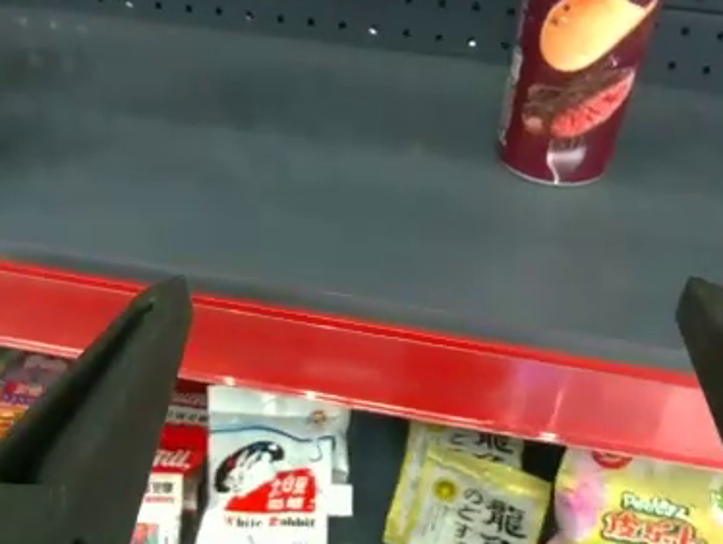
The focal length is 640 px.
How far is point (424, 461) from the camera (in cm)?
68.1
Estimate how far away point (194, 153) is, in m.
0.352
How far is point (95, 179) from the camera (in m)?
0.326
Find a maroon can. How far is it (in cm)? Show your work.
Pixel: (588, 10)
Edge pixels: (513, 62), (633, 83)
Size in pixels = sqrt((633 - 513)^2 + (83 - 62)^2) = 122 px
Real size: about 6.0 cm
Depth = focal length * real size / size in pixels = 640 * 6.0 / 122 = 31.5 cm
